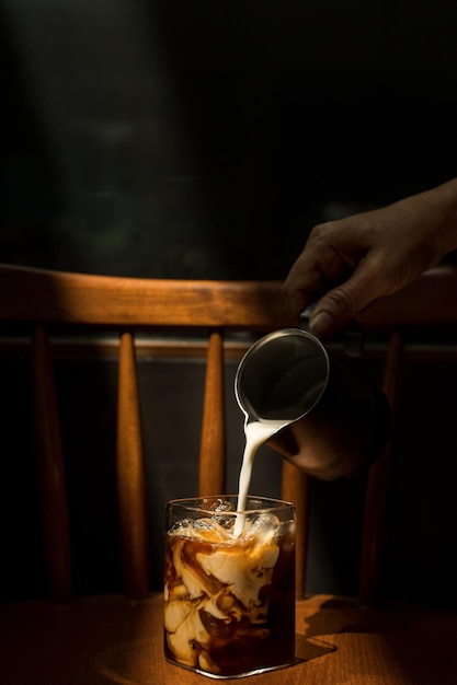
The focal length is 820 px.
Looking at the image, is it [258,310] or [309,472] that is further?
[258,310]

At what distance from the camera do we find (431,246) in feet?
2.46

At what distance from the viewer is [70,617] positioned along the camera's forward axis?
0.73m

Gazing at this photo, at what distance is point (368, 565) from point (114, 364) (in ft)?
1.41

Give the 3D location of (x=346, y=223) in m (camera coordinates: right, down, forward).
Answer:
(0.10, -0.10, 0.72)

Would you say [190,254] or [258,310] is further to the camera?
[190,254]

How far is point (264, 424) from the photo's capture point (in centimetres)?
61

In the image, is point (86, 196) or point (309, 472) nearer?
point (309, 472)

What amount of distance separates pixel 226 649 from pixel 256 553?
0.22 ft

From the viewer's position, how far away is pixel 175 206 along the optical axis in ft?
3.54

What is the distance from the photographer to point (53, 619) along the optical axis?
0.72 metres

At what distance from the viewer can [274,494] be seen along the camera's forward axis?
1.07 m

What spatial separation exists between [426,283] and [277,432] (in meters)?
0.32

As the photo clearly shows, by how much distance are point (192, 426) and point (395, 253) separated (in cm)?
44

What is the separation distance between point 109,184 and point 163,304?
0.30 meters

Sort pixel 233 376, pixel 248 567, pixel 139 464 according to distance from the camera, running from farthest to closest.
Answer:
pixel 233 376, pixel 139 464, pixel 248 567

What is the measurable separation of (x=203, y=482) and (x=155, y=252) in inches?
14.3

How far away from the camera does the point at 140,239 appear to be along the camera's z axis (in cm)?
108

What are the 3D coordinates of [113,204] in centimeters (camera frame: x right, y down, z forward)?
(-15, -18, 108)

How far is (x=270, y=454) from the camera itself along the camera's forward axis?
1.07 meters

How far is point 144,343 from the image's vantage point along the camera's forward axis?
1.07 meters

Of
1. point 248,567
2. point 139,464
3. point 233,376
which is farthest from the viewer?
point 233,376

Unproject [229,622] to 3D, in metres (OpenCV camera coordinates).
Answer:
(0.00, 0.19, 0.55)
